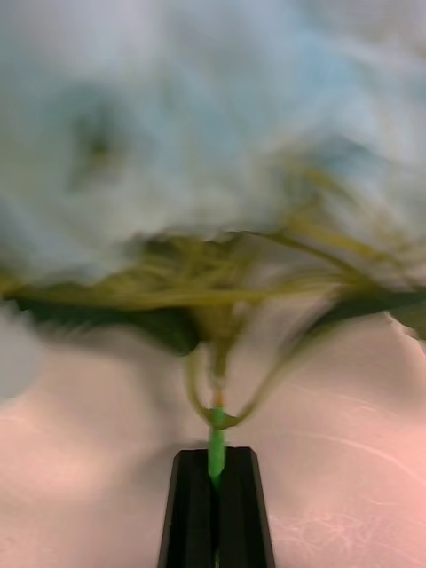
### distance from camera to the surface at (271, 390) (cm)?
Approx. 10.4 centimeters

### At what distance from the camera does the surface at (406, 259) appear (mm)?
Approx. 101 millimeters

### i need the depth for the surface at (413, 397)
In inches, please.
Approx. 4.1 inches

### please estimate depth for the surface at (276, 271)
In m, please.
Approx. 0.102 meters

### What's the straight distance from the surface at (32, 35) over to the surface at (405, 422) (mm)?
Approx. 161 millimeters

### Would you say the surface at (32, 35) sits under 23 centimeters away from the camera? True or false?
True

